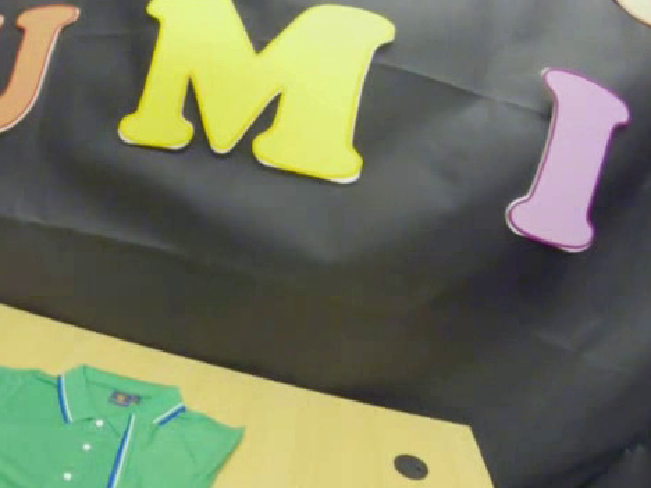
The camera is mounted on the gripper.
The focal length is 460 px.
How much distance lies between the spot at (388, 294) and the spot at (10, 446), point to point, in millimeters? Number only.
546
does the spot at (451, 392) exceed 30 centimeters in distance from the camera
Yes
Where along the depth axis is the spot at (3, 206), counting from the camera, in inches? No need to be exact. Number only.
24
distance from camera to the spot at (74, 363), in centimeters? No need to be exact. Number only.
55
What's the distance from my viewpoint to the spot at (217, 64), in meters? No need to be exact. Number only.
0.59
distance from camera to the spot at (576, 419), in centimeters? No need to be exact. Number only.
67
